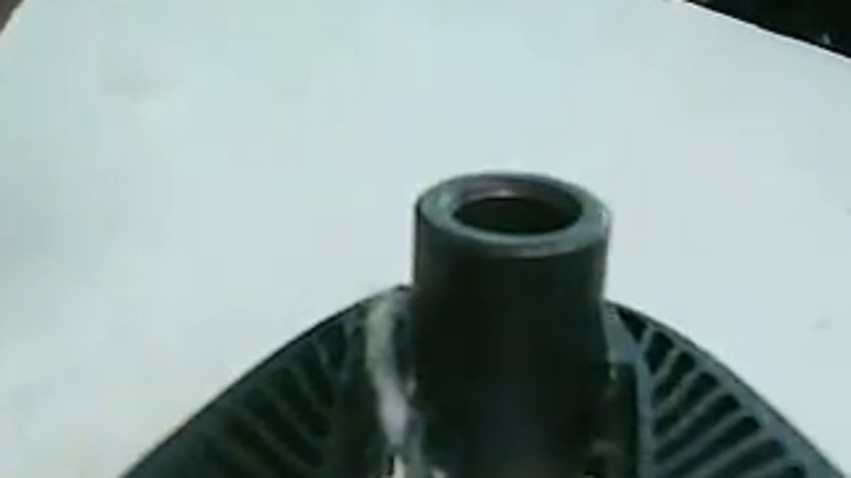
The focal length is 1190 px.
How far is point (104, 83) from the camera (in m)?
0.416
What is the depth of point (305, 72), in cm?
43.6
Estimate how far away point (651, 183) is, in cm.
39.8
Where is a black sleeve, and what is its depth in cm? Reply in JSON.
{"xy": [511, 381], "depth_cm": 11.7}
